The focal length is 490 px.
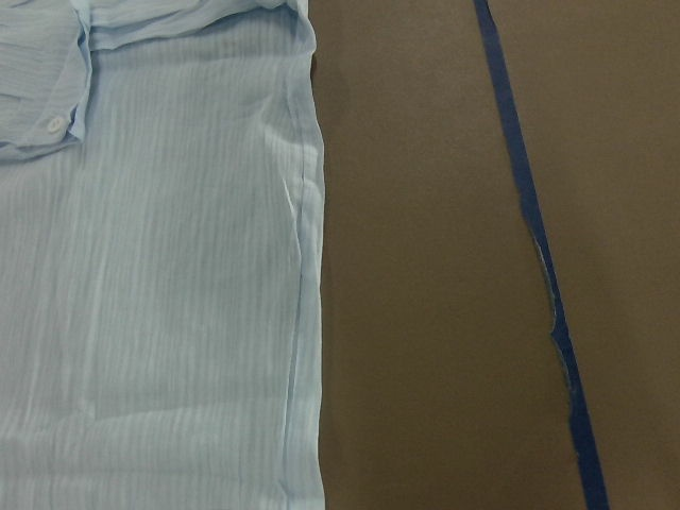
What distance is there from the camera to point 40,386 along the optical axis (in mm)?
276

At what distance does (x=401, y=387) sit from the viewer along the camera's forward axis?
0.817ft

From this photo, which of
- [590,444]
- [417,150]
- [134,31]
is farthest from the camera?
[134,31]

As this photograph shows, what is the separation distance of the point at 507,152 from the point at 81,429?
27.8 cm

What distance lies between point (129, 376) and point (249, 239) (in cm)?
10.0

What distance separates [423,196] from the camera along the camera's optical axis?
273 millimetres

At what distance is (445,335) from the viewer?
0.828 ft

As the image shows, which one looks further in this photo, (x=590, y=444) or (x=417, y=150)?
(x=417, y=150)

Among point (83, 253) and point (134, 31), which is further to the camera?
point (134, 31)

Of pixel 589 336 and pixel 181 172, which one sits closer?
pixel 589 336

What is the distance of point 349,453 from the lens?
9.62 inches

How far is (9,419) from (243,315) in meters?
0.144

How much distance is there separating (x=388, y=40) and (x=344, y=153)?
0.259 ft

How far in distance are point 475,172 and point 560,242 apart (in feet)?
0.191

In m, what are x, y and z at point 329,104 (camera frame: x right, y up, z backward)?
(-0.007, 0.090, -0.297)

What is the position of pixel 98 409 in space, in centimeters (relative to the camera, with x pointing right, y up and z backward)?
(-13.2, -8.5, -26.7)

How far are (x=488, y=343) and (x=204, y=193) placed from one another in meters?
0.181

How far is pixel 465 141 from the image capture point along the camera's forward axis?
0.912ft

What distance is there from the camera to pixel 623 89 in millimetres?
272

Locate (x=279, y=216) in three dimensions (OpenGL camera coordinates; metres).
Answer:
(-0.035, 0.021, -0.281)

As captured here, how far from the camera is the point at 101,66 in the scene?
0.328 m

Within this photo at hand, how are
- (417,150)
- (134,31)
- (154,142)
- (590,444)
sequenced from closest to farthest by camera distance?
(590,444)
(417,150)
(154,142)
(134,31)

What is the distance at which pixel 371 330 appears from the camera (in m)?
0.258
